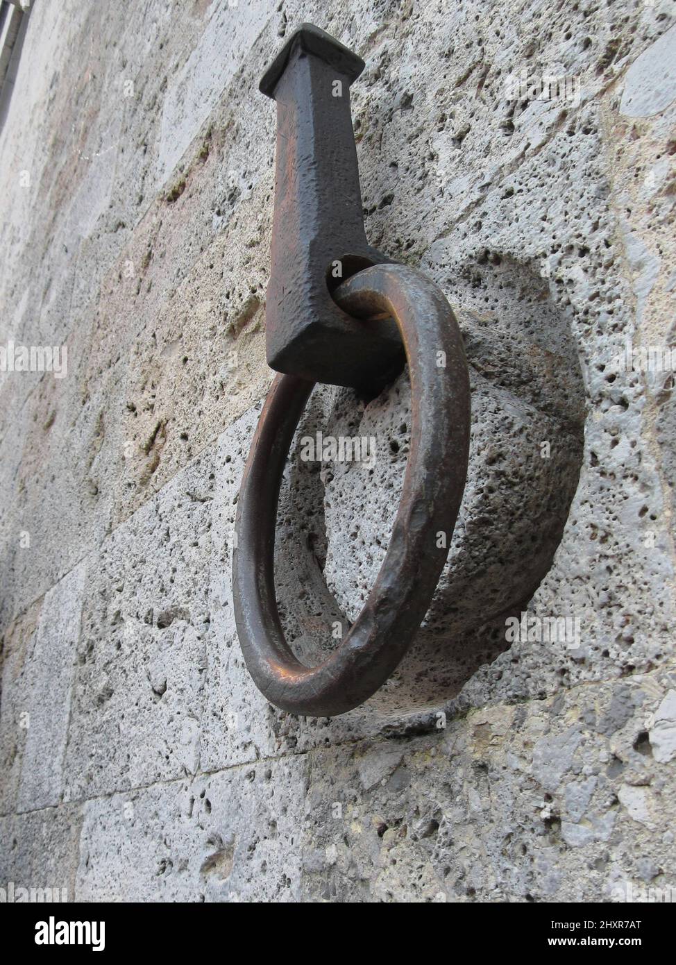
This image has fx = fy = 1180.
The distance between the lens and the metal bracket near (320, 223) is 45.5cm.
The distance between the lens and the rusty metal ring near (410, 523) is 36.8cm.
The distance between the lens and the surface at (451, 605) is 40.8cm.
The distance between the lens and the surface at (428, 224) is 47.4cm.
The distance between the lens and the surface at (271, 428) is 49.1cm.
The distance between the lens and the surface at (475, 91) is 46.8cm.
